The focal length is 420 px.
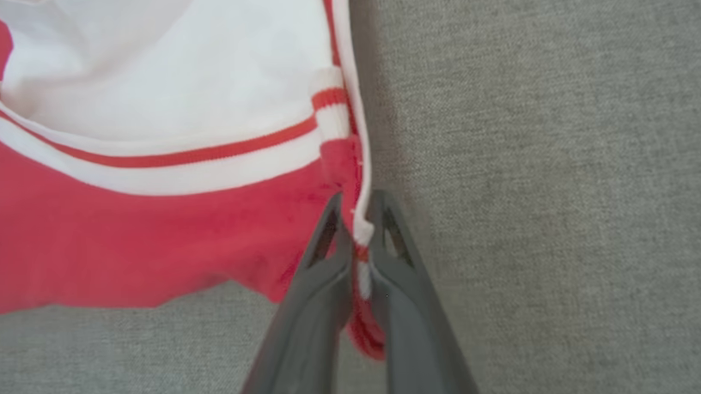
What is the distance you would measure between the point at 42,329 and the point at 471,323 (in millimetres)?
158

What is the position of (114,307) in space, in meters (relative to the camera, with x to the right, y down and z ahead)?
(-0.084, 0.040, 0.156)

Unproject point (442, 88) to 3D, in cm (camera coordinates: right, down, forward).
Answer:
(3.0, -3.5, 13.3)

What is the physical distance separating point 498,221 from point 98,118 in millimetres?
151

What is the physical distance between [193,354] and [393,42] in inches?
4.87

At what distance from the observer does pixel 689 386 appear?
103 millimetres

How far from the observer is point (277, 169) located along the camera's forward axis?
14.2 cm

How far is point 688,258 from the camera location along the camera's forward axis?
10.6cm

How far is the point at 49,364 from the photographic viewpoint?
160 mm

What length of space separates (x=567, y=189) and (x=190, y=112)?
5.04 inches

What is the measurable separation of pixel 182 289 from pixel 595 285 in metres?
0.13

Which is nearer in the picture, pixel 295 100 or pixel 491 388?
pixel 491 388

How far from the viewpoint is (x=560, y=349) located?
0.11 meters

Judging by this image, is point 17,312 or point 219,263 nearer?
point 219,263

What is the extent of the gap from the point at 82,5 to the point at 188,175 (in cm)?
7.7

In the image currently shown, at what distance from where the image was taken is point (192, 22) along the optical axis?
158 mm

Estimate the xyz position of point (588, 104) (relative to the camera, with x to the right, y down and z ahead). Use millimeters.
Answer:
(70, -27, 119)

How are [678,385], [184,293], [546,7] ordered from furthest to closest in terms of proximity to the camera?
[184,293]
[546,7]
[678,385]

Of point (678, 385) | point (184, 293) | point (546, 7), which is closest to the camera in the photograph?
point (678, 385)

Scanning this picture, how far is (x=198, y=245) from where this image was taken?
0.15 meters

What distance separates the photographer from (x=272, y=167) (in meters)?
0.14

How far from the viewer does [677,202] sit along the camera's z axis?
0.357ft

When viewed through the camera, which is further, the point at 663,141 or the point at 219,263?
the point at 219,263
